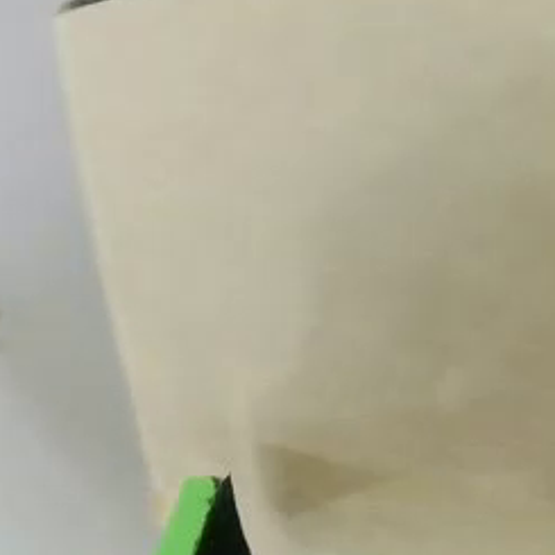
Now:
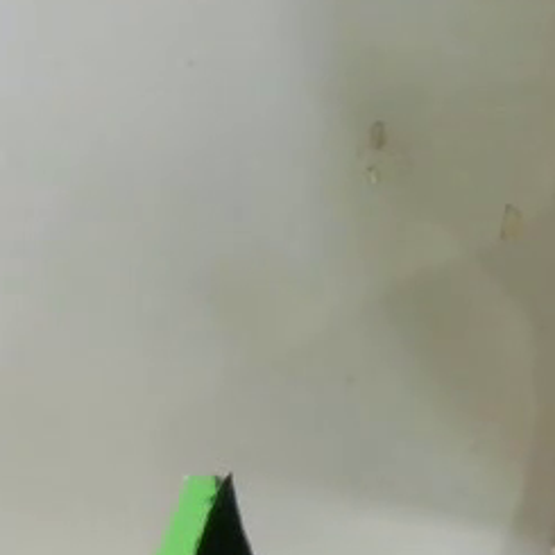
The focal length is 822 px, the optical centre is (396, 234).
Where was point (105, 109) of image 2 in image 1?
out of view
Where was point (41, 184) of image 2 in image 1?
out of view
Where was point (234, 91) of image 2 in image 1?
out of view
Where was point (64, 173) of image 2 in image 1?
out of view
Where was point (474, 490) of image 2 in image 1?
out of view
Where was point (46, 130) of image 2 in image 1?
out of view
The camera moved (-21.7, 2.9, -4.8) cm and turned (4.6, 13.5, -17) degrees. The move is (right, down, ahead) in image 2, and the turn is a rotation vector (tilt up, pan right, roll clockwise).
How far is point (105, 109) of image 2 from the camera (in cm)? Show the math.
Match in image 1: out of view, so can't triangulate
Depth by eye ≈ 28.6 cm
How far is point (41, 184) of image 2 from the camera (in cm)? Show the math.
Match in image 1: out of view, so can't triangulate
Depth by eye ≈ 28.9 cm
